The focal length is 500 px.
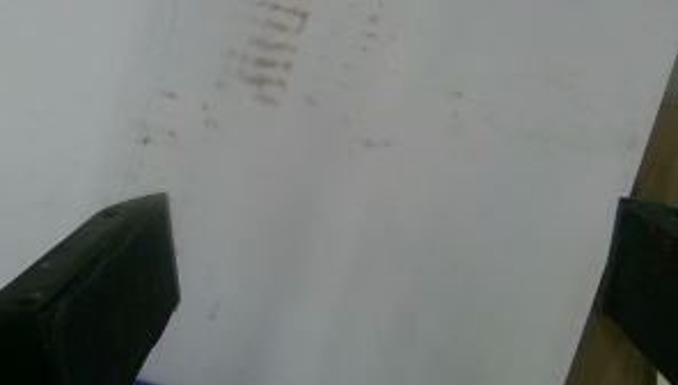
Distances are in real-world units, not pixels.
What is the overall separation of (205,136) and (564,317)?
0.25m

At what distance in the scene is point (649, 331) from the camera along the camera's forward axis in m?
0.08

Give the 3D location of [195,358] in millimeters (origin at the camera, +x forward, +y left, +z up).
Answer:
(306, 88, -102)

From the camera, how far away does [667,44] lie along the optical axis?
299 mm

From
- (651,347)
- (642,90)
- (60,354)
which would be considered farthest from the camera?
(642,90)

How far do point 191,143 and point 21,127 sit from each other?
105 mm

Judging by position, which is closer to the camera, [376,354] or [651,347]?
[651,347]

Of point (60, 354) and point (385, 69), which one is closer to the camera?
point (60, 354)

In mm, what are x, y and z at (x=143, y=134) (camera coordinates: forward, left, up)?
(303, 120, 36)

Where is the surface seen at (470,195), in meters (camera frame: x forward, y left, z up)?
(0.305, -0.081, -0.002)

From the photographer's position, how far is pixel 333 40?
1.009 feet

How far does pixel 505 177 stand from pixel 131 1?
253 mm

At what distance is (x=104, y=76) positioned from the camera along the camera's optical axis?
0.30m

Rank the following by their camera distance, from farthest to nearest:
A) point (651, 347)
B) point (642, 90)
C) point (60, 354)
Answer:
1. point (642, 90)
2. point (651, 347)
3. point (60, 354)

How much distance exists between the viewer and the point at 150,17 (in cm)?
30.2

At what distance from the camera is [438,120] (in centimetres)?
30.8

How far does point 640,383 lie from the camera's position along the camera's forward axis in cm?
38.1

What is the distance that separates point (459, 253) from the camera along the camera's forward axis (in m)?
0.30

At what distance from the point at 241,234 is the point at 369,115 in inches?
4.24

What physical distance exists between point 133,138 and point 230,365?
0.15 meters

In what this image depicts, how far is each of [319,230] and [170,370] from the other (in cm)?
12.6

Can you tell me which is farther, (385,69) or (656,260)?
(385,69)

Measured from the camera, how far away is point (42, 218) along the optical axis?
30.5cm
